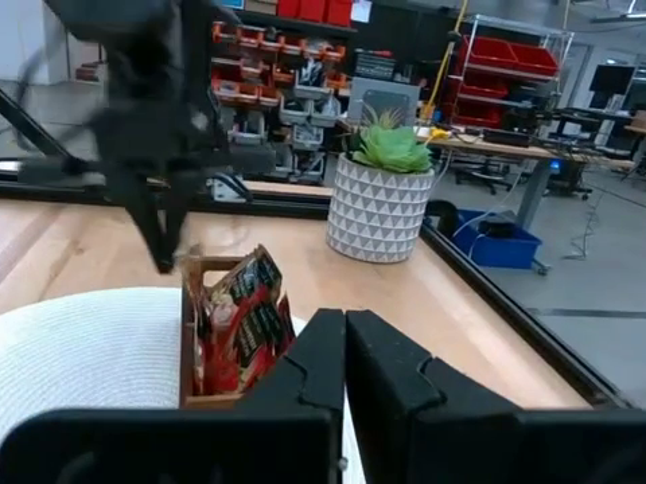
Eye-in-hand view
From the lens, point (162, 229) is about 0.333 m away.
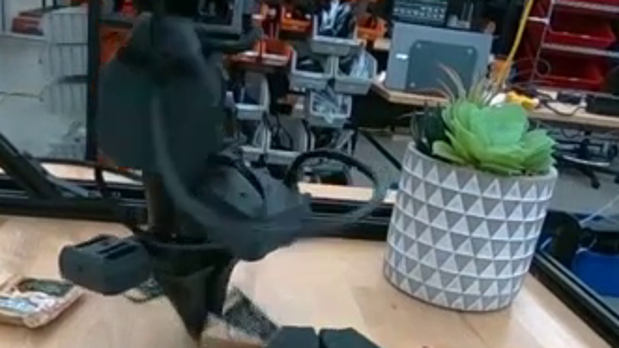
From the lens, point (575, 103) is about 2.659 m away.
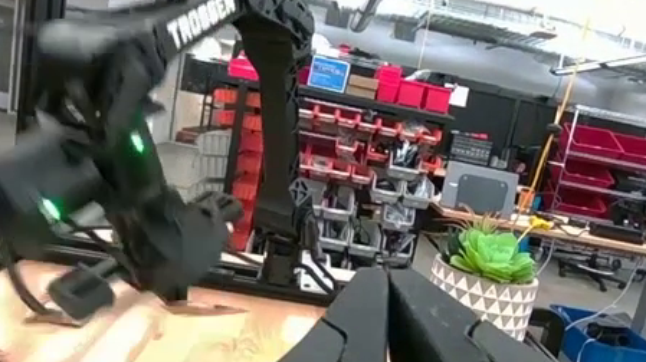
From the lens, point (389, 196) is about 2.171 m away.
